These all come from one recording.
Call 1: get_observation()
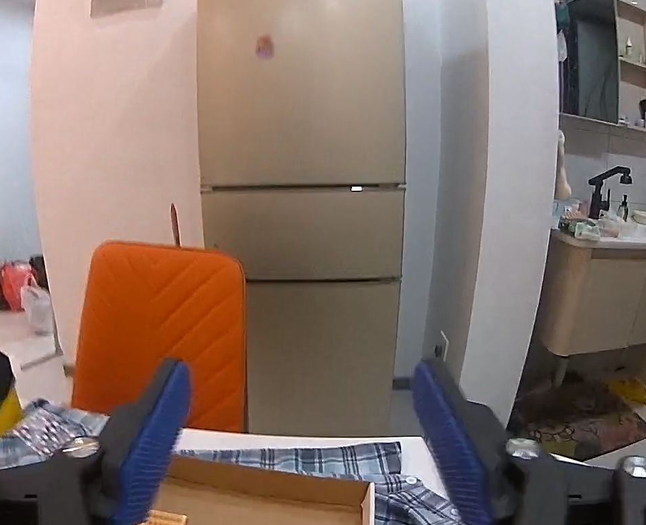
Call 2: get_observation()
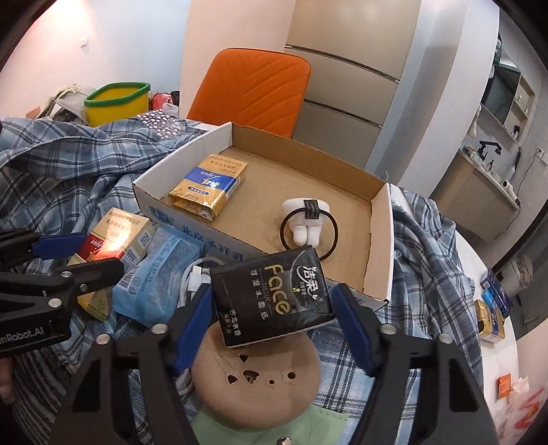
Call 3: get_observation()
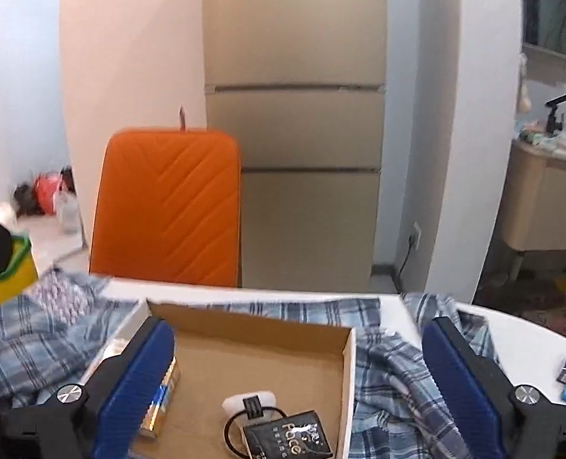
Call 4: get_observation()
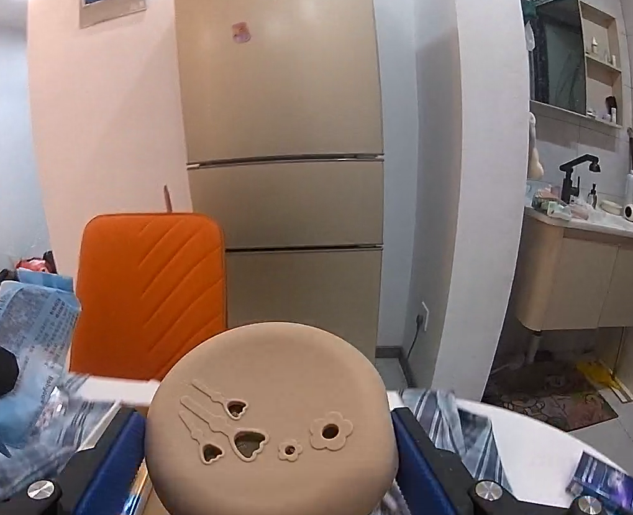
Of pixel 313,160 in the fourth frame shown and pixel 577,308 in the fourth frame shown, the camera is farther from pixel 577,308 in the fourth frame shown.
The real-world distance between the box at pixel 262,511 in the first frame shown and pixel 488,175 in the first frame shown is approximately 1.01 m.
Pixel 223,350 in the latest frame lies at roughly 0.12 m from the camera.
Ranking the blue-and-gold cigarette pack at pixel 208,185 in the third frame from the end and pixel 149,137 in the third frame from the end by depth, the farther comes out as pixel 149,137 in the third frame from the end.
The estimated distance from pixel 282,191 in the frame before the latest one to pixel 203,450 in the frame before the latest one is 0.86 m.
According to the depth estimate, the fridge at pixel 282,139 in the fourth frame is 0.94 m from the camera.
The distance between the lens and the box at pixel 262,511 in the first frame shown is 0.37 m.
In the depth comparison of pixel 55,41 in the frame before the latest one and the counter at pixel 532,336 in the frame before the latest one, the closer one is the counter at pixel 532,336 in the frame before the latest one.
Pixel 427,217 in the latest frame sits 1.38 m from the camera.
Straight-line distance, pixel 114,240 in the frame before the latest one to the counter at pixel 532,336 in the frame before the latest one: 0.78 m.
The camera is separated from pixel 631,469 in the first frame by 0.07 m.
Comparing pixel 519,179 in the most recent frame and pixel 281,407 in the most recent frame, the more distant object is pixel 519,179 in the most recent frame.
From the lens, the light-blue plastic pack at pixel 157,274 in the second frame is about 0.12 m away.
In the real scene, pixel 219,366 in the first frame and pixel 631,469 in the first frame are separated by 0.63 m, point to point.
